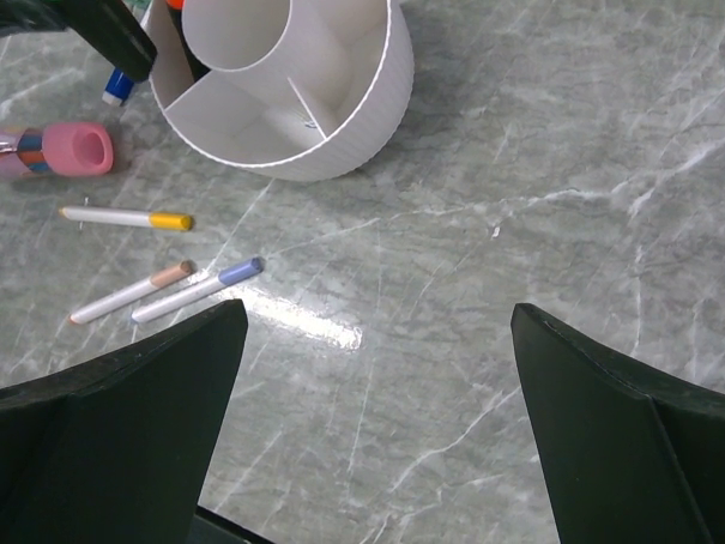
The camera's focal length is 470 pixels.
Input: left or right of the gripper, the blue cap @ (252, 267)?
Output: Left, that's it.
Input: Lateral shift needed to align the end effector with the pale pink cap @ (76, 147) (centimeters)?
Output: Roughly 23.9 cm to the left.
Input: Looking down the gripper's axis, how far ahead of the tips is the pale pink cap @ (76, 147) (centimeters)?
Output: Around 20.7 cm to go.
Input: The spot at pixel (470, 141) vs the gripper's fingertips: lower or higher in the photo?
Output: In the photo, the spot at pixel (470, 141) appears higher than the gripper's fingertips.
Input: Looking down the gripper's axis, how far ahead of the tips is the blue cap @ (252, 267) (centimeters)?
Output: Looks like 13.8 cm.
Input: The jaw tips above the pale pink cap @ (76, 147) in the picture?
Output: No.
